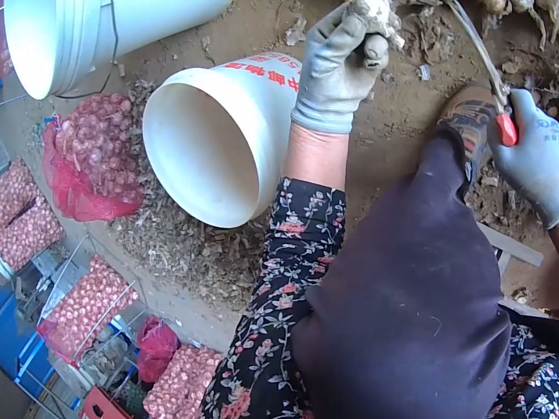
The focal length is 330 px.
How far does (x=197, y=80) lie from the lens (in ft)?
1.308

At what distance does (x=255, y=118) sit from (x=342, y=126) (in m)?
0.124

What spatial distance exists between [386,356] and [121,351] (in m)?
4.686

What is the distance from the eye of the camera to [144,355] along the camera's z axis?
7.346ft

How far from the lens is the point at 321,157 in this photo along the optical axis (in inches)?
13.11

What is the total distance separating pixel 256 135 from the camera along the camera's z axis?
0.405 meters

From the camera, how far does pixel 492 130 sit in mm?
267

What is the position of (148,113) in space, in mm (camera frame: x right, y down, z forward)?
(-217, -150, 474)

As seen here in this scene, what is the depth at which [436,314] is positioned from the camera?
0.128 m

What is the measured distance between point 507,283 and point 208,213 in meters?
0.646

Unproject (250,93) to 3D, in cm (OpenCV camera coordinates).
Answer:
(-4.3, -15.3, 41.4)

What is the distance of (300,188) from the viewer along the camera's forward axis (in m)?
0.338

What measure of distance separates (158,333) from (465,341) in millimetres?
2373

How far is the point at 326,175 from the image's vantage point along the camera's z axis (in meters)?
0.339

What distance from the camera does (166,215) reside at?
102.9 cm

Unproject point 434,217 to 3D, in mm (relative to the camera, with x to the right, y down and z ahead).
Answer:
(105, 5, 203)
